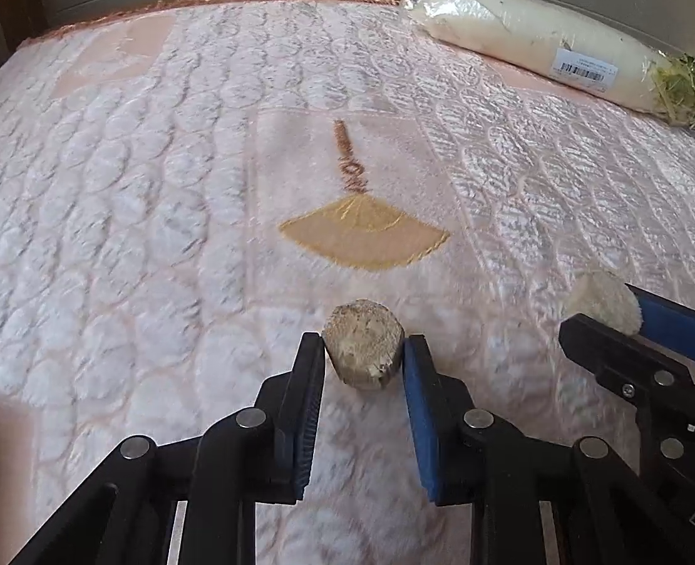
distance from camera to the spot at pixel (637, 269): 17.7 centimetres
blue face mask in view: no
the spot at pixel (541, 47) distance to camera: 24.5 centimetres
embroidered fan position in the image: (364, 238)
